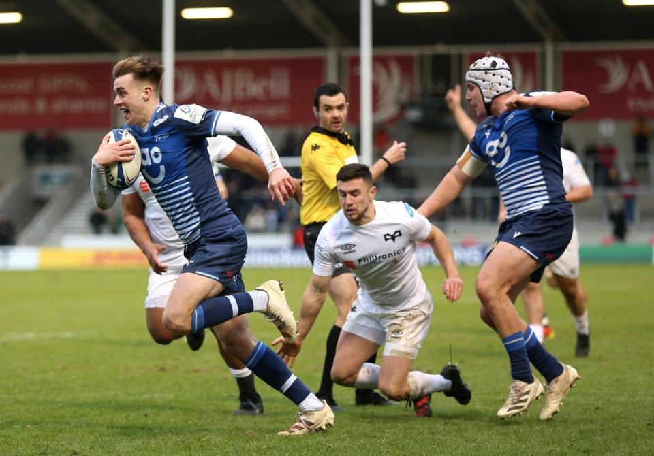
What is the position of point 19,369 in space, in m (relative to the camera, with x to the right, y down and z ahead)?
(-2.93, 1.36, 9.89)

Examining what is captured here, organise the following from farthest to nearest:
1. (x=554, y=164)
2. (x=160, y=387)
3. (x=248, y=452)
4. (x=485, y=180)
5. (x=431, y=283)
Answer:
(x=485, y=180), (x=431, y=283), (x=160, y=387), (x=554, y=164), (x=248, y=452)

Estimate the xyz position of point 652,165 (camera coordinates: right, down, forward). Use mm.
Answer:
(10533, -2036, 33500)

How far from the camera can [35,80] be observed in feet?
123

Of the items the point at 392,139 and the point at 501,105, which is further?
the point at 392,139

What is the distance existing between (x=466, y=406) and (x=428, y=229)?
4.85 feet

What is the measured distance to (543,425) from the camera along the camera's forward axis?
21.7ft

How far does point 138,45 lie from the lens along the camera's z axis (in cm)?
3816

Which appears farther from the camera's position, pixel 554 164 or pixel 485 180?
pixel 485 180

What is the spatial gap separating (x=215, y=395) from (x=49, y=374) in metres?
2.10

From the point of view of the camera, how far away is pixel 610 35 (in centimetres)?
3431

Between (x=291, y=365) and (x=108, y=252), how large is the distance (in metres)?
25.6

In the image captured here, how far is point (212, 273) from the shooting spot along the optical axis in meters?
6.27

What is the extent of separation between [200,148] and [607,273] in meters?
19.0

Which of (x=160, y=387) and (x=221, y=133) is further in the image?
(x=160, y=387)

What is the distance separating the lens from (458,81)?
3541cm

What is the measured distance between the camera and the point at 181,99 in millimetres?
35906

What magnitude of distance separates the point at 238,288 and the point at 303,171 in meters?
1.97

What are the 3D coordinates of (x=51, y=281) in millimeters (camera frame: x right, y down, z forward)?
(-6558, 1273, 24672)

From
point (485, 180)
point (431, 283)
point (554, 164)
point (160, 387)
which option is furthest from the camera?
point (485, 180)

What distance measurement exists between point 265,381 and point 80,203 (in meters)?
32.5

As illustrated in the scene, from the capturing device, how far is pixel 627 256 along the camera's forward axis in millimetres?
28766

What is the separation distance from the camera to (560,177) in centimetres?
703
